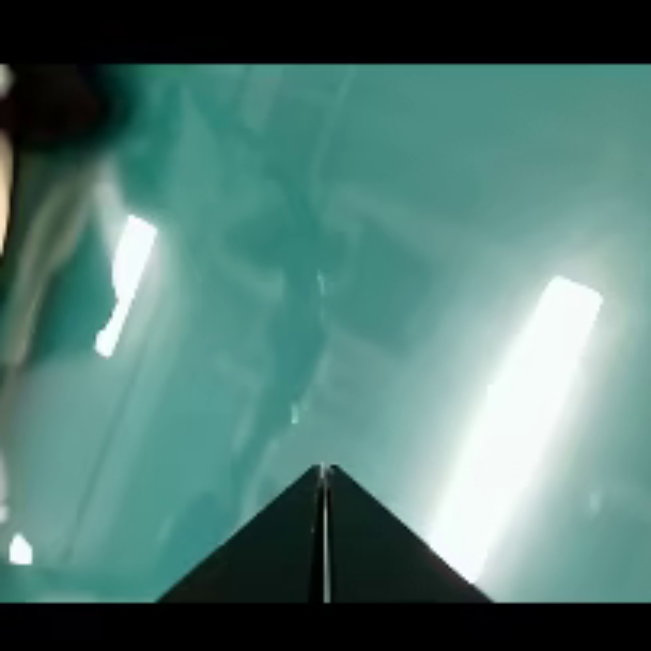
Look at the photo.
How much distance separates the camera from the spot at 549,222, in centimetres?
36.6 centimetres
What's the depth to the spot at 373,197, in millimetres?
417 millimetres
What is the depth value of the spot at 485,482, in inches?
14.5 inches
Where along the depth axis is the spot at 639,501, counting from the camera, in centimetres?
33.4 centimetres
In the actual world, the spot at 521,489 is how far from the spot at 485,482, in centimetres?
1.8 centimetres
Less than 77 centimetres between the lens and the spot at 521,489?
Yes
